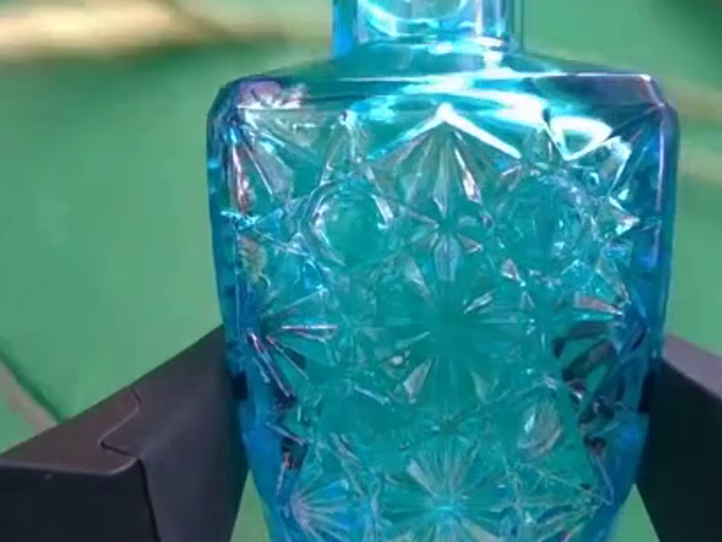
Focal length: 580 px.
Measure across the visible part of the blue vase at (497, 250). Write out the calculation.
Physical span ~ 6.2 cm
Opposite edges: (214, 250), (669, 250)
Span in pixels = 669 - 214 = 455 px
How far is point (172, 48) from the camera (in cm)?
19.5
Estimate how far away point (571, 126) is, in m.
0.072
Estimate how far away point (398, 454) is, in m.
0.078
